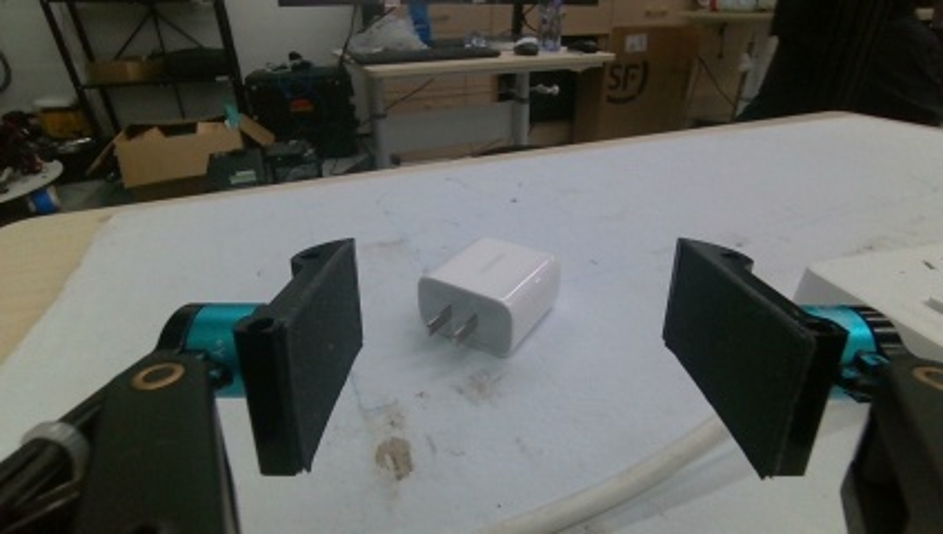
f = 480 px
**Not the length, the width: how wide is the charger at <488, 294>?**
5.3 cm

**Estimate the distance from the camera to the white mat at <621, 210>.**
33.7 cm

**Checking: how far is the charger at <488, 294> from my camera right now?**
19.2 cm

